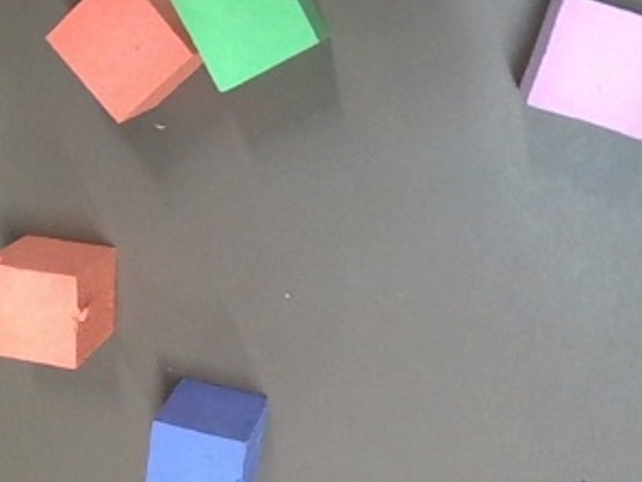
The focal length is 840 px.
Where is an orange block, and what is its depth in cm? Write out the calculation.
Position in the image: (44, 289)
Edge pixels: (39, 362), (55, 239)
Apparent size = √((55 - 39)² + (362 - 239)²) = 124 px
Actual size ≈ 7.6 cm
Depth = focal length · actual size / apparent size = 840 · 7.6 / 124 = 51.5 cm
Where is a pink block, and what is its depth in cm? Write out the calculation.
Position in the image: (604, 57)
Edge pixels: (584, 120), (619, 8)
Apparent size = √((619 - 584)² + (120 - 8)²) = 117 px
Actual size ≈ 5.7 cm
Depth = focal length · actual size / apparent size = 840 · 5.7 / 117 = 40.9 cm
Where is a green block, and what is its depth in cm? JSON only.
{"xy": [248, 11], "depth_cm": 43.4}
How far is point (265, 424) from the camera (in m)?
0.552
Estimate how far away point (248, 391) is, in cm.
54.9
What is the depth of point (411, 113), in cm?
49.4
